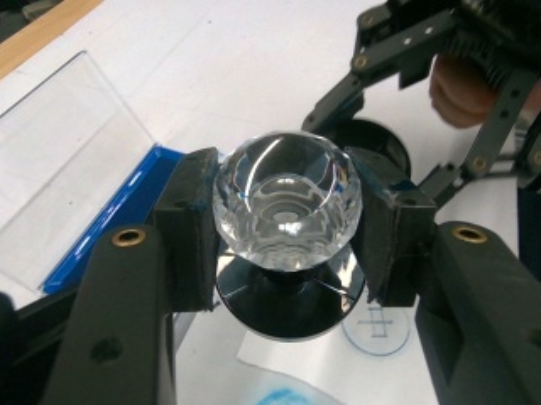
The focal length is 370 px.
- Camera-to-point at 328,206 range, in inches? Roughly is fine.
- 4 inches
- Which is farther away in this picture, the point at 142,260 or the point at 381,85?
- the point at 381,85
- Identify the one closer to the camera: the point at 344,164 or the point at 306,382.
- the point at 344,164
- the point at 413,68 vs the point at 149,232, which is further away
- the point at 413,68
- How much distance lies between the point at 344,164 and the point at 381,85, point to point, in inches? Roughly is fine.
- 12 inches
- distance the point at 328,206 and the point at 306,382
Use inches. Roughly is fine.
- 6 inches
